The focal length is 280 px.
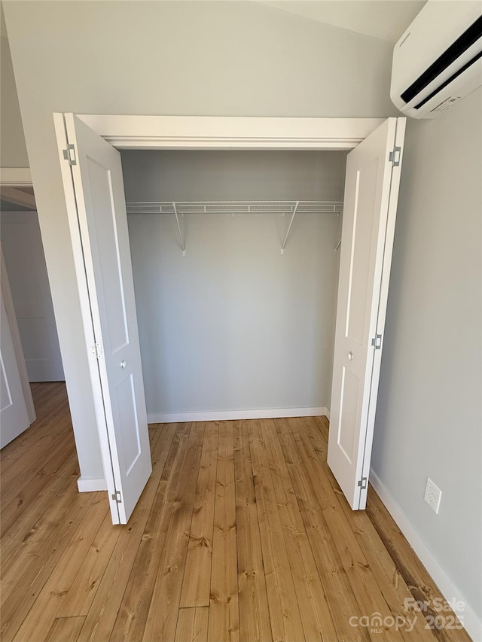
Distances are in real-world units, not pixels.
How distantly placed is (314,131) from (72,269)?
157 centimetres

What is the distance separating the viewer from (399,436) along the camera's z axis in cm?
167

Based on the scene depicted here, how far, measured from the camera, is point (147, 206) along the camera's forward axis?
227 cm

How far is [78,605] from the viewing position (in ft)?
4.28

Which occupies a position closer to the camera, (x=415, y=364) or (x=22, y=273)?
(x=415, y=364)

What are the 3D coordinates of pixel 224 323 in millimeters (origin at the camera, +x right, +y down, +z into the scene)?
(-148, 21, 2572)

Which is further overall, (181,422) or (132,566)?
(181,422)

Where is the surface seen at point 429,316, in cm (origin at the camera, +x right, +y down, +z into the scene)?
(93, -2, 139)

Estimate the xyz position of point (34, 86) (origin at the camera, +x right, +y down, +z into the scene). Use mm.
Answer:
(-1056, -1197, 1440)

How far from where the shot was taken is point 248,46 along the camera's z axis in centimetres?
144

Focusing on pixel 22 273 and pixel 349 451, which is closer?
pixel 349 451

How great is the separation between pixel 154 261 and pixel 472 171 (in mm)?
2119

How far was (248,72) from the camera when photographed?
1463mm

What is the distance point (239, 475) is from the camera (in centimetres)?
208

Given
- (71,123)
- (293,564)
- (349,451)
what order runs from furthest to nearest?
(349,451)
(293,564)
(71,123)

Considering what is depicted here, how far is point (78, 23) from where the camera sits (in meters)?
1.39

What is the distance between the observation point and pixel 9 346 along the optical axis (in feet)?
8.64

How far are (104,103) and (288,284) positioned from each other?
176cm

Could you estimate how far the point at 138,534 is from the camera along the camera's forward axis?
164 cm

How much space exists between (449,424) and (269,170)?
83.1 inches

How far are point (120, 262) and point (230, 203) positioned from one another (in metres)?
0.95

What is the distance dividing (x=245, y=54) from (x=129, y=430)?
86.7 inches

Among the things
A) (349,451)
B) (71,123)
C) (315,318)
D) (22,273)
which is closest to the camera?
(71,123)
